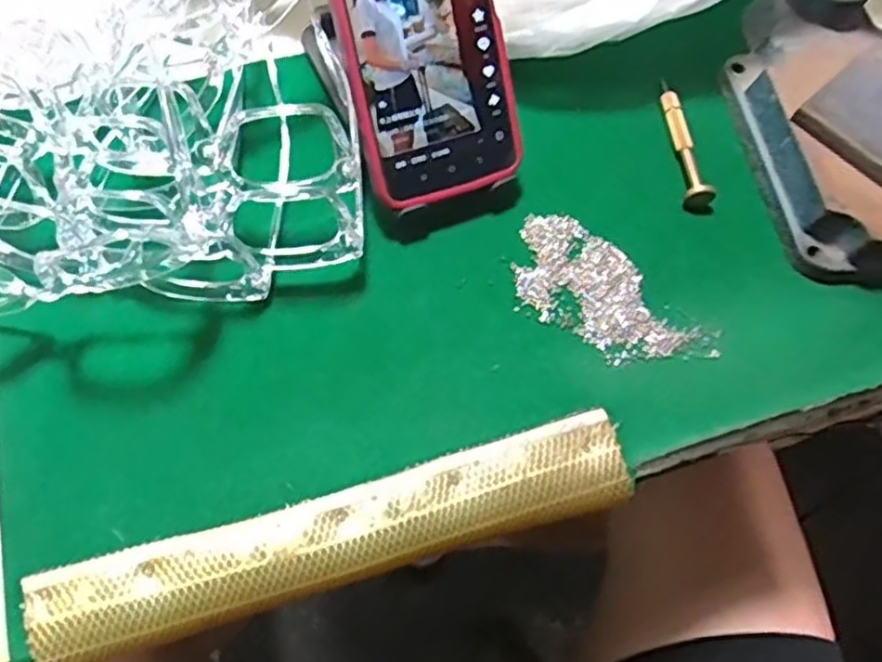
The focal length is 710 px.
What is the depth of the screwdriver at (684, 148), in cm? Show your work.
Edge pixels: (666, 83), (696, 215)
Real size parallel to the image plane: about 7.7 cm
Apparent size = sqrt((696 - 666)^2 + (215 - 83)^2) = 135 px
Depth = focal length * real size / apparent size = 710 * 7.7 / 135 = 40.5 cm
